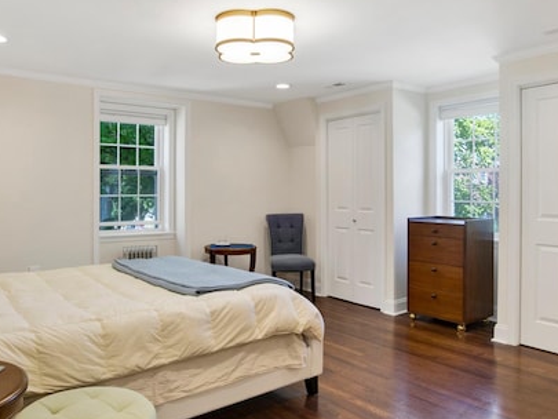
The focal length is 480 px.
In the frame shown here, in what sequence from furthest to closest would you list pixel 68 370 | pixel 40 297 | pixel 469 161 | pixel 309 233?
pixel 309 233 → pixel 469 161 → pixel 40 297 → pixel 68 370

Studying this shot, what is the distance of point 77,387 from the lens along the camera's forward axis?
204 centimetres

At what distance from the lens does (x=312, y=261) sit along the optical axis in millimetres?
5540

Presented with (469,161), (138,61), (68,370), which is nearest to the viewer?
(68,370)

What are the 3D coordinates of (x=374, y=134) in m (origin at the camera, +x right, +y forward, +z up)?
(0.99, 5.21, 0.80)

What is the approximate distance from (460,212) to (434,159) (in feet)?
2.04

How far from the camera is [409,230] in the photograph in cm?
487

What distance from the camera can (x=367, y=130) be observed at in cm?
528

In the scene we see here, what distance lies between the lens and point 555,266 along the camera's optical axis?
13.0 ft

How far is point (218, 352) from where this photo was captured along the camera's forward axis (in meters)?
2.55

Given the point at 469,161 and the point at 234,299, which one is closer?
the point at 234,299

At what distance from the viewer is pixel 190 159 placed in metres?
5.29

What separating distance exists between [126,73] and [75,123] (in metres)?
0.71

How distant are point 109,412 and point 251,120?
4.50 meters

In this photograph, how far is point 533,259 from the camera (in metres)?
4.06

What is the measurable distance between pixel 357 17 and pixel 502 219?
7.15 ft

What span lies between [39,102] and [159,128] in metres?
1.36

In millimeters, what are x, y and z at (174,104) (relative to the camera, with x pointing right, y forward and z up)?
(-1147, 5149, 1150)

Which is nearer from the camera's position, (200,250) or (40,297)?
(40,297)

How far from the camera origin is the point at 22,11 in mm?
2754

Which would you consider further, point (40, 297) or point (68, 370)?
point (40, 297)

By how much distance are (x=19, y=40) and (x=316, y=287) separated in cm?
417

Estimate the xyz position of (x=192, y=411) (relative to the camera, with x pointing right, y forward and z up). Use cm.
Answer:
(-44, 246, -102)
